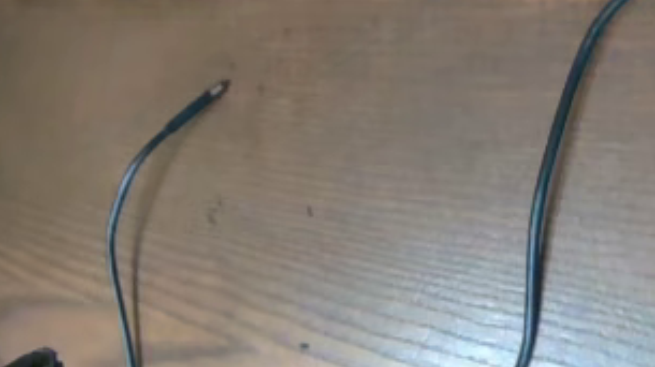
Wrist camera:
- Is the point at (454, 359) farther from the camera than the point at (233, 172), or is it the other way around?
- The point at (233, 172)
- Along the viewing direction, how far away is the point at (134, 82)? (in cm)
- 40.2 cm
- Looking at this photo, what's the depth of the point at (329, 219)? (in cm)
- 33.8 cm
- Work out how far the point at (544, 69) is from the camera's viewpoint. (in cm)
- 28.4 cm
- Give an estimate of the distance between the point at (329, 219) and the point at (233, 172). (in cm)
- 6.2 cm
- I need to know: is the point at (396, 97) nearer the camera than the point at (155, 5) is? True or false?
- True
- Tell me the distance between the point at (454, 359) and the point at (544, 69). (in cm)
- 13.1 cm
- From the point at (155, 5), how far is the point at (396, 97)? (in cm)
- 15.9 cm
